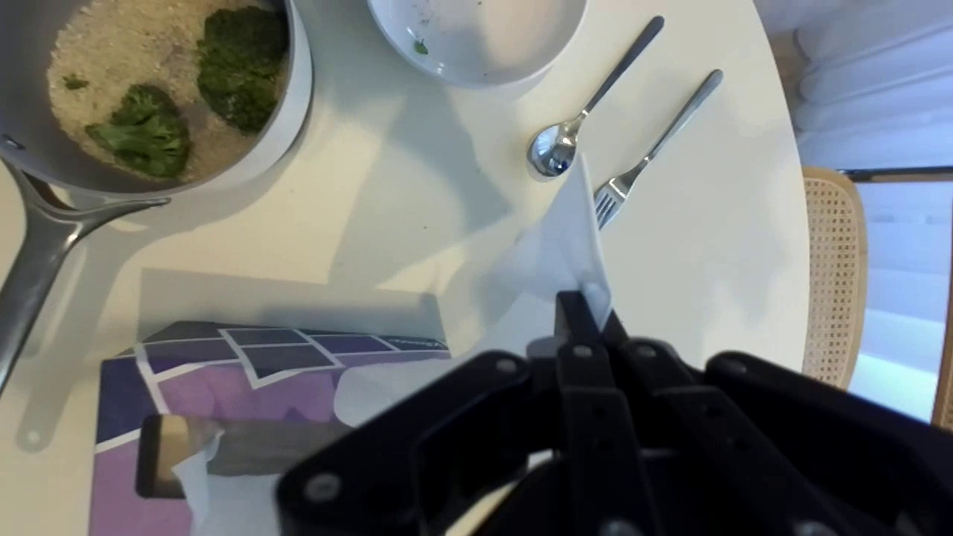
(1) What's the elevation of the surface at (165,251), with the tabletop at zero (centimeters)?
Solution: approx. 0.0 cm
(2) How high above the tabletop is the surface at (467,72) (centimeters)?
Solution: approx. 2.1 cm
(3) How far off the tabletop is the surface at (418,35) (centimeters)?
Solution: approx. 1.8 cm
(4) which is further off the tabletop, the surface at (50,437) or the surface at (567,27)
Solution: the surface at (567,27)
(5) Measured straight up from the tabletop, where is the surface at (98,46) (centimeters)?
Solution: approx. 1.9 cm
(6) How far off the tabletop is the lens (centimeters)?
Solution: approx. 48.4 cm
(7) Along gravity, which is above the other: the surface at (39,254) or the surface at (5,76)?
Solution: the surface at (39,254)
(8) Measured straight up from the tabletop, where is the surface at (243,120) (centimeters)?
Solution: approx. 2.6 cm
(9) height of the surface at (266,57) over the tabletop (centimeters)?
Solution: approx. 3.1 cm
